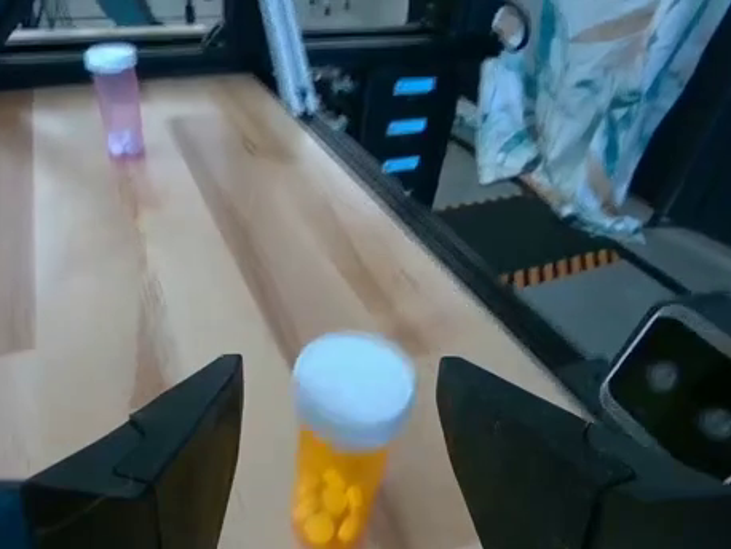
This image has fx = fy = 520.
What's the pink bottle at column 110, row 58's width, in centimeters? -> 2.4 cm
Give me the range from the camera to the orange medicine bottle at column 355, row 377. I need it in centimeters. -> 11.2 cm
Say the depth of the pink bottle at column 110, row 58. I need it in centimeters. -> 28.8 cm
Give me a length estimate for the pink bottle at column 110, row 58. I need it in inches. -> 2.6 in
